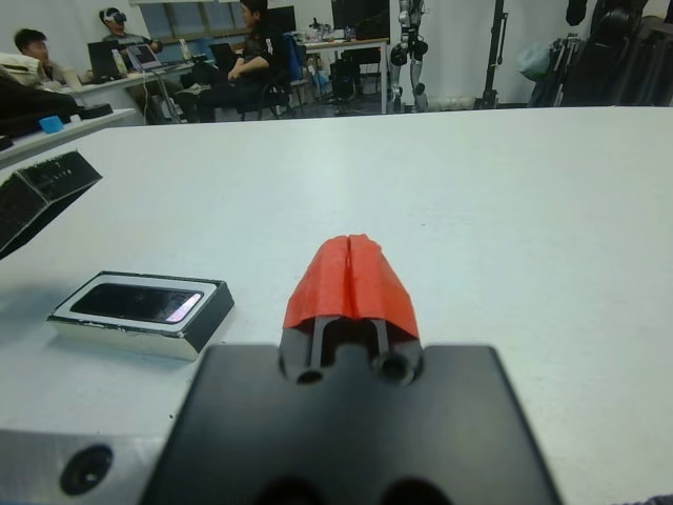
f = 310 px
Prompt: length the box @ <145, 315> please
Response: Roughly 110 mm.

